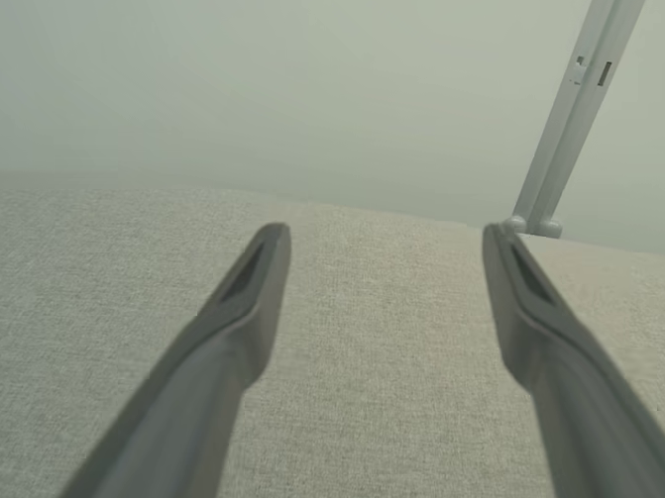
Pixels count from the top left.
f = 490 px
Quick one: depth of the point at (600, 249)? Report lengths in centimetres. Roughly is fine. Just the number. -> 46
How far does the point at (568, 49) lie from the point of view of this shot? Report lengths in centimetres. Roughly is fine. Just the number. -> 62
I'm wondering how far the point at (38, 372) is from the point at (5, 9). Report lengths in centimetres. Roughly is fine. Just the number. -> 60
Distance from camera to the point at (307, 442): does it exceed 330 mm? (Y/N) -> N.
